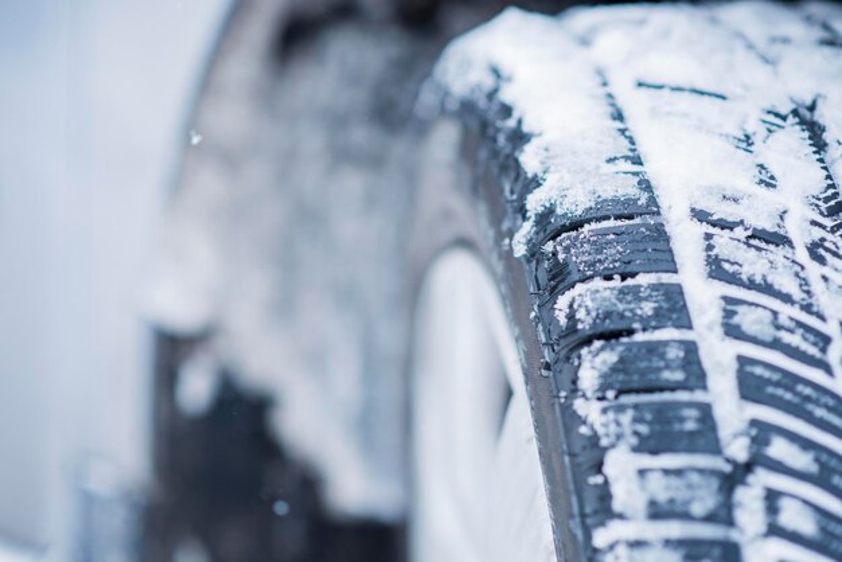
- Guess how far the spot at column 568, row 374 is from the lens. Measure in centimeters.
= 39.8
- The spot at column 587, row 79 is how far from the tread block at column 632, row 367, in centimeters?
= 11.7
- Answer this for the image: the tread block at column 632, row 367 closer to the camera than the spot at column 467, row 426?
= Yes
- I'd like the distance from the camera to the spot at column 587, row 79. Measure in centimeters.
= 46.7
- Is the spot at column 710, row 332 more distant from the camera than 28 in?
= No
